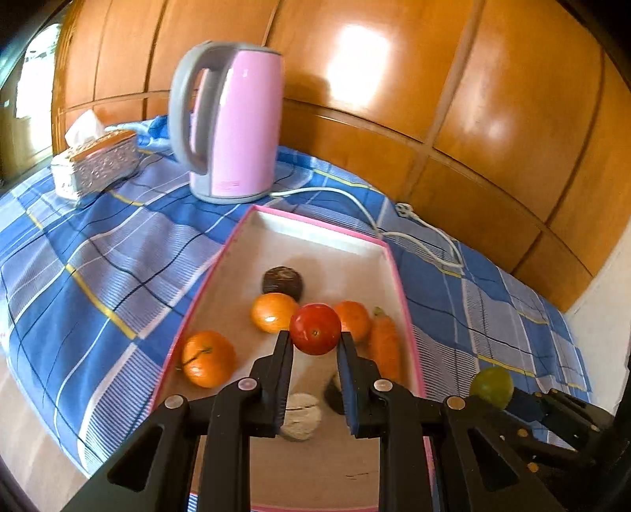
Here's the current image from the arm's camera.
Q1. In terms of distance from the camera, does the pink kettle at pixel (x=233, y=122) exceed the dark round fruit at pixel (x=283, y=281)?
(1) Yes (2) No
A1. 1

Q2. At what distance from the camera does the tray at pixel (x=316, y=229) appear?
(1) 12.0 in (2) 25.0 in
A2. 1

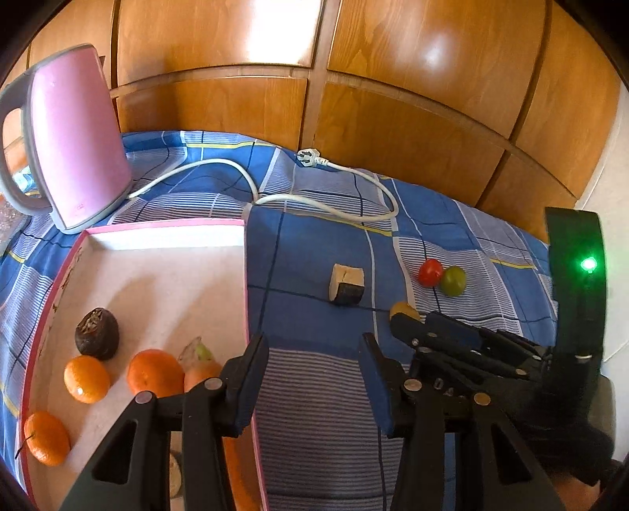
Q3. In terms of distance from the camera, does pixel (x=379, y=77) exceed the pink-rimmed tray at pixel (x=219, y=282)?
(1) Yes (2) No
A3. 1

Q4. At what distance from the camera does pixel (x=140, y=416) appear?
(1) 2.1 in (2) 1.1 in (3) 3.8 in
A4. 1

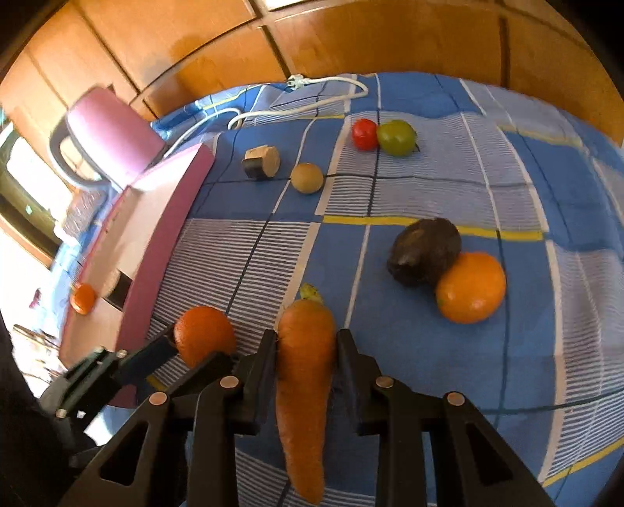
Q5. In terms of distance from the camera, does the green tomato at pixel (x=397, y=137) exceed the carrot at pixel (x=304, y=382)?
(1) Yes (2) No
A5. 1

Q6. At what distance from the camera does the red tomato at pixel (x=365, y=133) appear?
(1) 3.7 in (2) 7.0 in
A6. 2

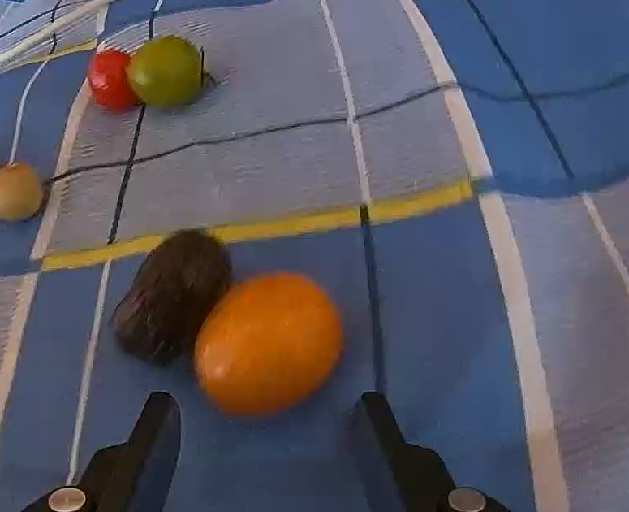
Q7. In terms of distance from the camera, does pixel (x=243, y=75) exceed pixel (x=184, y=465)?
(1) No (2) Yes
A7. 2

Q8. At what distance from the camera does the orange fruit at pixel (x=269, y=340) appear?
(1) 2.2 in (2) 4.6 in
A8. 2

